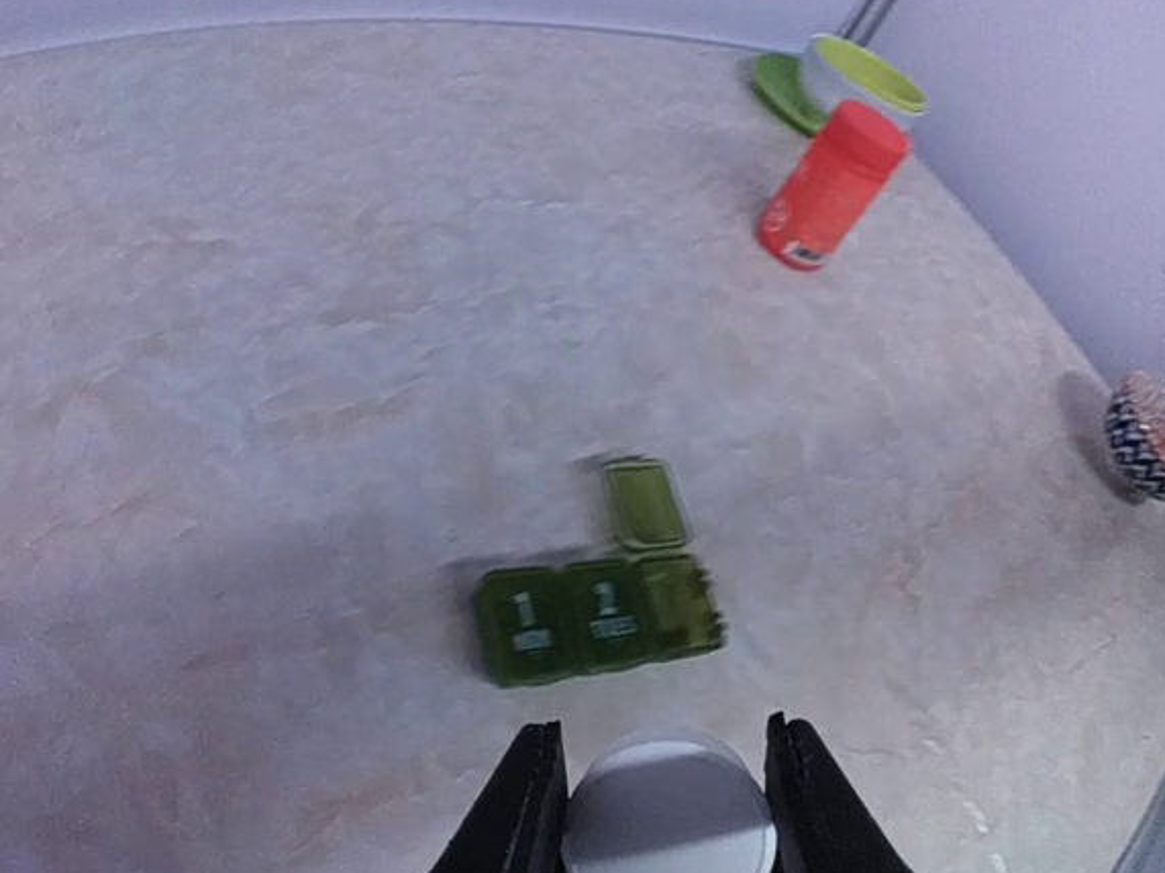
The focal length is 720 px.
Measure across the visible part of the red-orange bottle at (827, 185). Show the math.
True size ≈ 4.8 cm
Endpoints: (799, 164), (863, 212)
Size in the image = √((863 - 799)² + (212 - 164)²) = 80 px
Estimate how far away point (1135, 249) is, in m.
0.594
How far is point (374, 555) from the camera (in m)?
0.244
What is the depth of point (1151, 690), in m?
0.365
